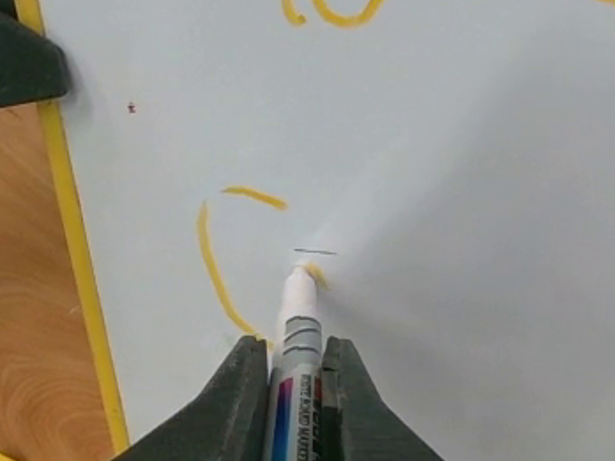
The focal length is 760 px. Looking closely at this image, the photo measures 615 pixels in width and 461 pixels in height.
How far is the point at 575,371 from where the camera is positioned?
7.55 inches

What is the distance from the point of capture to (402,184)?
0.18 meters

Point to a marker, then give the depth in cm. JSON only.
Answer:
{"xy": [290, 440], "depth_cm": 10.9}

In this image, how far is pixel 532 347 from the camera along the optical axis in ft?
0.63

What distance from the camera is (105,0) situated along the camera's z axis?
18.1 cm

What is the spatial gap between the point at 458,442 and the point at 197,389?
0.08 m

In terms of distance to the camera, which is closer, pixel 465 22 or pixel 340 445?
pixel 340 445

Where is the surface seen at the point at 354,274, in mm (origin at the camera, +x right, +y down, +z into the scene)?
(12, 12, 196)

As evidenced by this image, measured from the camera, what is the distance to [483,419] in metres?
0.21

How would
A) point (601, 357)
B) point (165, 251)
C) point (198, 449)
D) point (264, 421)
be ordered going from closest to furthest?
point (198, 449) < point (264, 421) < point (601, 357) < point (165, 251)

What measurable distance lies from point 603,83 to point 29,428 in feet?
0.84

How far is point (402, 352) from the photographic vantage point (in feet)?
0.67

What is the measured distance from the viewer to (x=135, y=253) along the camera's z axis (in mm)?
211

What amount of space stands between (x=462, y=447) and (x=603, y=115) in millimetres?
101

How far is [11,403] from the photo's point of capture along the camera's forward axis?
317 mm

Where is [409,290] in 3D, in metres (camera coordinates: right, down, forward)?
(0.026, 0.015, 0.194)

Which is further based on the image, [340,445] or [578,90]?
[578,90]

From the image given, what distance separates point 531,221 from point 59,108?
4.77 inches
